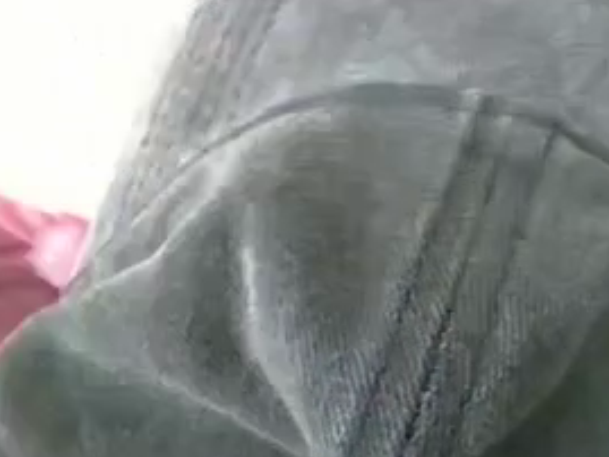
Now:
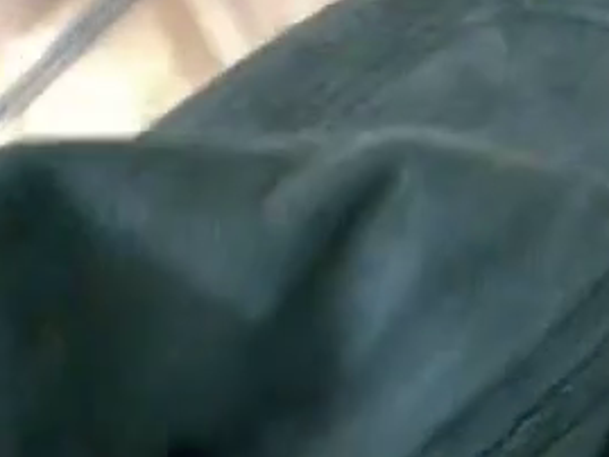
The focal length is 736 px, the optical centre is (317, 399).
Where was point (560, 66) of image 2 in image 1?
out of view
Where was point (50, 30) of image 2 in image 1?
out of view
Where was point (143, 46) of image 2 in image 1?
out of view
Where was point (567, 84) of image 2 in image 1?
out of view
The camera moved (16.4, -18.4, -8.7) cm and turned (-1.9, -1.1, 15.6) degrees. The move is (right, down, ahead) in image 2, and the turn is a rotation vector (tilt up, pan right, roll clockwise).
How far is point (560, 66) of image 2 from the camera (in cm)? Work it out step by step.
Match in image 1: out of view, so can't triangulate
Depth by eye ≈ 11.5 cm
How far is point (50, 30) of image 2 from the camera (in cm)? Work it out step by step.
Match in image 1: out of view, so can't triangulate
Depth by eye ≈ 17.9 cm
